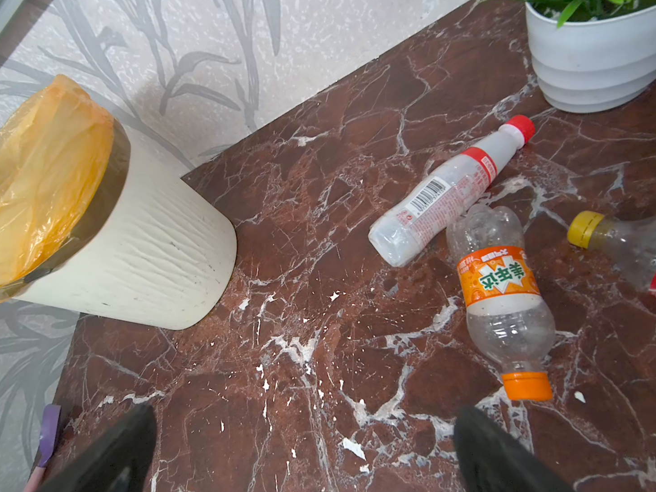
Question: If a robot used the orange-label bottle @ (501, 288)'s position as its estimate of where the flowerpot @ (604, 56) is, which way would that estimate be off in the image, left or right?
Answer: left

Question: If the flowerpot @ (604, 56) slid steadily rightward across the picture while the orange-label bottle @ (501, 288) stayed put, would their side-to-side gap shrink at first?
Answer: no

Question: If you crop this photo a little at a time from the top edge, which of the flowerpot @ (604, 56) or the orange-label bottle @ (501, 288) gets cut off first?
Answer: the flowerpot

